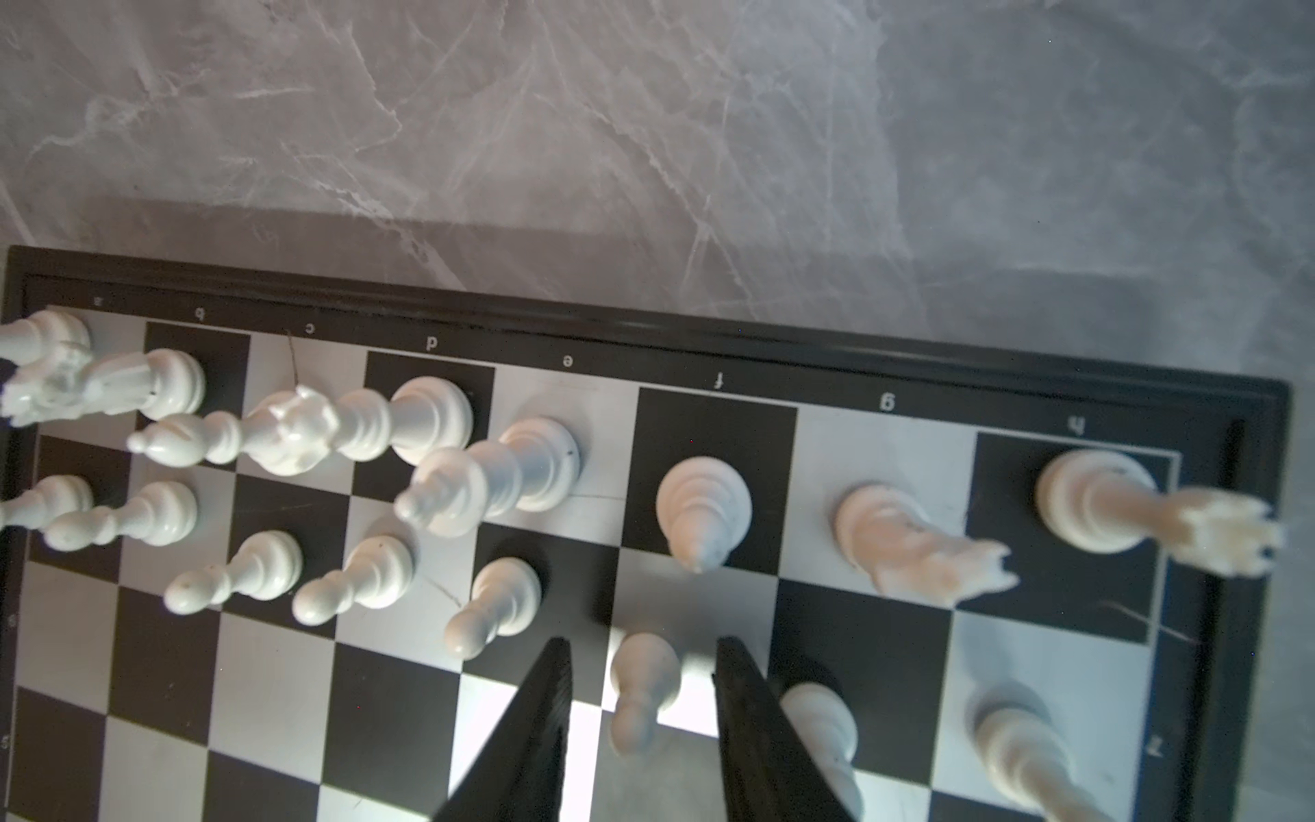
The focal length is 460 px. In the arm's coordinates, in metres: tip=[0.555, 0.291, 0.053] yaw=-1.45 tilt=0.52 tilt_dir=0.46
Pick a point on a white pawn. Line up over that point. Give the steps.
White pawn: pixel (500, 612)
Going straight down, the gripper lands at: (639, 655)
Gap right in the image ≈ -0.029 m
Gap up in the image ≈ 0.008 m
Image right, in the arm's axes = (cos(yaw), sin(yaw)) = (cos(-1.45), sin(-1.45)) = (0.121, -0.993)
Image up, in the arm's axes = (-sin(yaw), cos(yaw)) = (0.993, 0.121)
Move = gap right × image right + gap up × image up = -0.029 × (0.121, -0.993) + 0.008 × (0.993, 0.121) = (0.004, 0.030) m
Goal = tip + move = (0.555, 0.291) + (0.004, 0.030) = (0.559, 0.321) m
Length of the move = √(0.004² + 0.030²) = 0.030 m
Lined up before the move (within 0.02 m)? 0.030 ≥ 0.02, so no
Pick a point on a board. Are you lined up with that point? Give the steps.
Board: pixel (216, 714)
Going straight down, the gripper lands at: (639, 655)
Gap right in the image ≈ -0.118 m
Gap up in the image ≈ -0.030 m
Image right, in the arm's axes = (cos(yaw), sin(yaw)) = (cos(-1.45), sin(-1.45)) = (0.121, -0.993)
Image up, in the arm's axes = (-sin(yaw), cos(yaw)) = (0.993, 0.121)
Move = gap right × image right + gap up × image up = -0.118 × (0.121, -0.993) + (-0.030) × (0.993, 0.121) = (-0.044, 0.114) m
Goal = tip + move = (0.555, 0.291) + (-0.044, 0.114) = (0.511, 0.405) m
Length of the move = √((-0.044)² + 0.114²) = 0.122 m
Lined up (within 0.02 m)? 0.122 ≥ 0.02, so no
